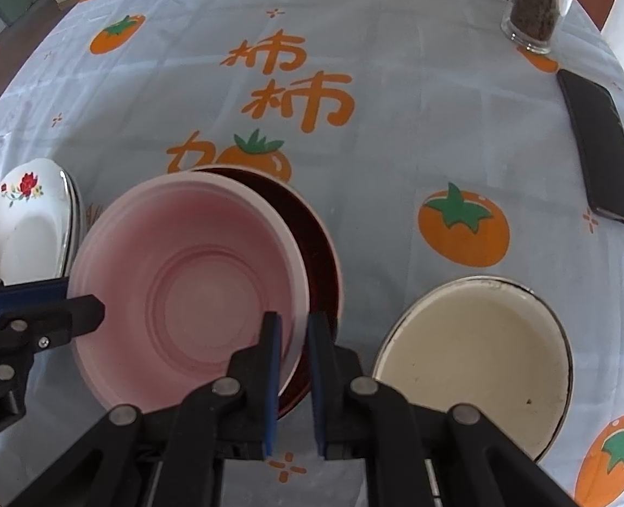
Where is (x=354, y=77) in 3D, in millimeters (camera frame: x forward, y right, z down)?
(243, 37, -142)

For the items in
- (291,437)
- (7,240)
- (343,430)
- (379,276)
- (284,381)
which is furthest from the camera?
(7,240)

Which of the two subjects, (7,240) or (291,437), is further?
(7,240)

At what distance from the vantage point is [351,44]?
10.17 inches

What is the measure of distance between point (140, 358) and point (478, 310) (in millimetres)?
171

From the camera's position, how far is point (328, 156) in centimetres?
22.0

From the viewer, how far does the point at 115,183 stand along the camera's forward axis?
0.234m

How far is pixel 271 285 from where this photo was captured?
0.159m

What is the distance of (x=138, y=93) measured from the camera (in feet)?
0.879

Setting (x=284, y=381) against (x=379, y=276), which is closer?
(x=284, y=381)

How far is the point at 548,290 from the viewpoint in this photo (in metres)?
0.178

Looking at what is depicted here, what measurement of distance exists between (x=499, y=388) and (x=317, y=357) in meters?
0.127

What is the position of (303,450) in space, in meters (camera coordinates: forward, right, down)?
(0.163, -0.003, 0.111)

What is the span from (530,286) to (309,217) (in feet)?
0.497

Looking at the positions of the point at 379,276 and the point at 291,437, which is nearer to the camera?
the point at 291,437

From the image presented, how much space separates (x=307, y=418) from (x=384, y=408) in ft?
0.372

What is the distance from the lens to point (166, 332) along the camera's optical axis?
0.559 ft

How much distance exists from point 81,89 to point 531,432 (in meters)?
0.507

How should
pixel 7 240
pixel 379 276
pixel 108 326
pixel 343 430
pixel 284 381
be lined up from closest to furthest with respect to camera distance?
pixel 343 430
pixel 284 381
pixel 108 326
pixel 379 276
pixel 7 240

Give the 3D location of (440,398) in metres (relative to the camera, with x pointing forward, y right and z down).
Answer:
(0.162, 0.072, 0.080)

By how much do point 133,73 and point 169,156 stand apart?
14.8cm

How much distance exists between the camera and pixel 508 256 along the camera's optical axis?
0.188 meters

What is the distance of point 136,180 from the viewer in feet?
0.762
